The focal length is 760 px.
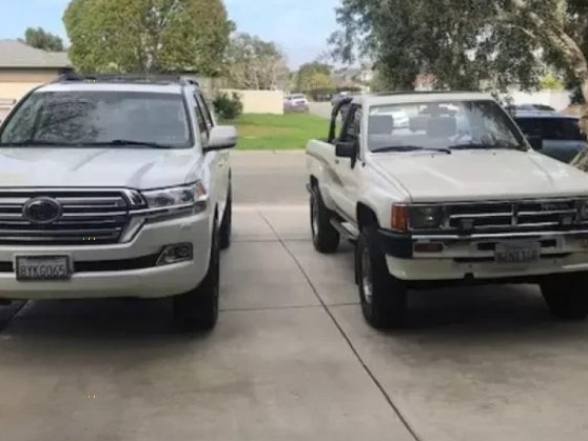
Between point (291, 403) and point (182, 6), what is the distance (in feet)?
107

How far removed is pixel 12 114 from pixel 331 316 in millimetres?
3302

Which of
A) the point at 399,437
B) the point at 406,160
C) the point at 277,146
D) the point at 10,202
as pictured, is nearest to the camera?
the point at 399,437

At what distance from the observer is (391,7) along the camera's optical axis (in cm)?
1325

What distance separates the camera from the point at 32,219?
16.6 ft

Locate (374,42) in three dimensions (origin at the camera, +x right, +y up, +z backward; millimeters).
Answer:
(1508, 3330, -14024)

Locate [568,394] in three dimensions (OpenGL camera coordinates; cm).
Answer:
(170, -107, -474)

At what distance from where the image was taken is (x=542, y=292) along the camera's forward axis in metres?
6.68

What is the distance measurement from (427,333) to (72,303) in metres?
3.17

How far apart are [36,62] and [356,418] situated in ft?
131

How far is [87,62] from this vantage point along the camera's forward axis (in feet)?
112

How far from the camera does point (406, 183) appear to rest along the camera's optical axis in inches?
225

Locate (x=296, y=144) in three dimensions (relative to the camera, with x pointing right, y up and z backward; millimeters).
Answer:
(100, 2885, -28662)

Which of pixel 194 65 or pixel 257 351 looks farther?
pixel 194 65

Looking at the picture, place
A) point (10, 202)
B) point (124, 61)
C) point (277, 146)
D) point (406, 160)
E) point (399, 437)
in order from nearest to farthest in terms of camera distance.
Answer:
point (399, 437)
point (10, 202)
point (406, 160)
point (277, 146)
point (124, 61)

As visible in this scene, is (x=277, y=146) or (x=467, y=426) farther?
(x=277, y=146)

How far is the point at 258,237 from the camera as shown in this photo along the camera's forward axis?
10.2m

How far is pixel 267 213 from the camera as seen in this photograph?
41.0 feet

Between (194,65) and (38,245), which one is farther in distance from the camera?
(194,65)

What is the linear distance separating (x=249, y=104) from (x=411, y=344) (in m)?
45.2

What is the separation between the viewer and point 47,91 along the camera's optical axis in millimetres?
6754

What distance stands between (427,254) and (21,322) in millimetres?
3360

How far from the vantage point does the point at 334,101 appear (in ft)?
30.6
